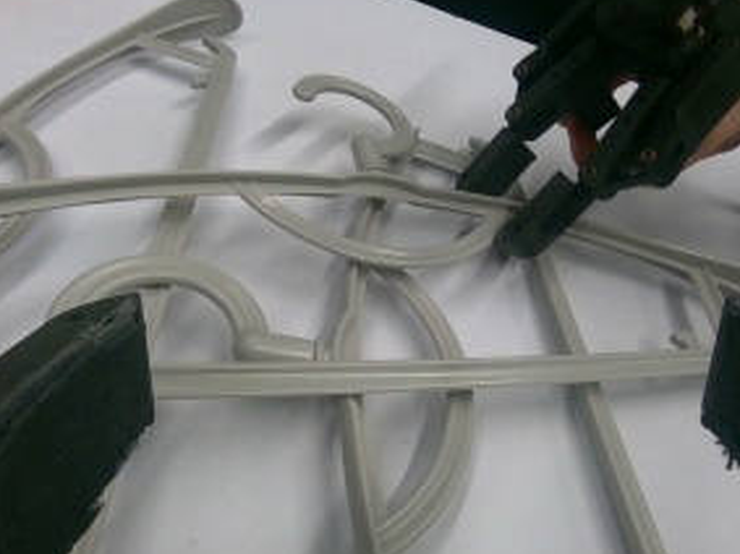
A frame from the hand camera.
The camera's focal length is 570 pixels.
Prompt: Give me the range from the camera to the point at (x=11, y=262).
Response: 207 mm.

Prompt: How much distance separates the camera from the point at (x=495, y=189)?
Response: 271 mm.

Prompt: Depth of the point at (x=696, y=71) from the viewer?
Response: 203 mm.

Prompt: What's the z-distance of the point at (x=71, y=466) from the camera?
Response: 69 mm.

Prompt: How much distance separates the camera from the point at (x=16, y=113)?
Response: 257 mm.

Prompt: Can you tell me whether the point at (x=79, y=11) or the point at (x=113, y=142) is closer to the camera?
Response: The point at (x=113, y=142).

